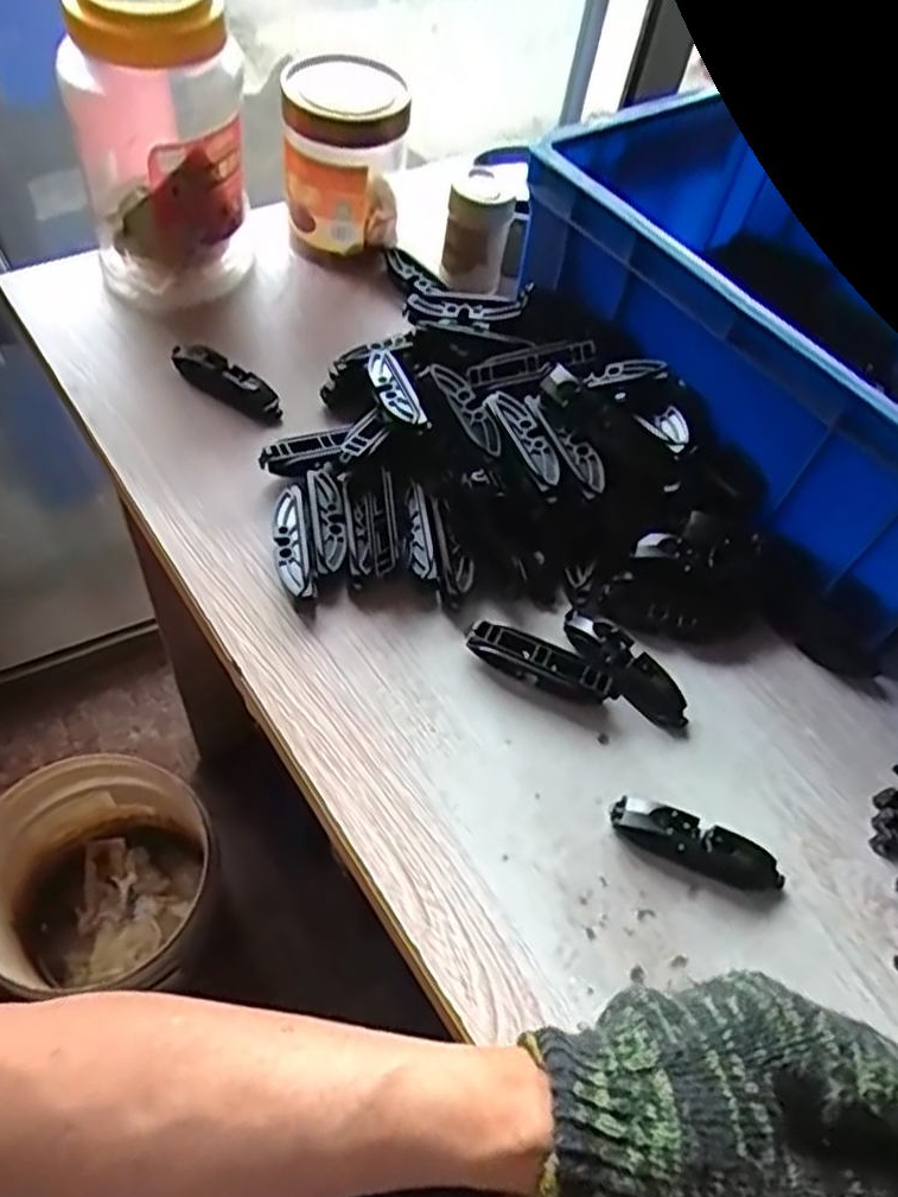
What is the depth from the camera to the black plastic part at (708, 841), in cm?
36.8
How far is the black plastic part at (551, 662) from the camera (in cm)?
41.2
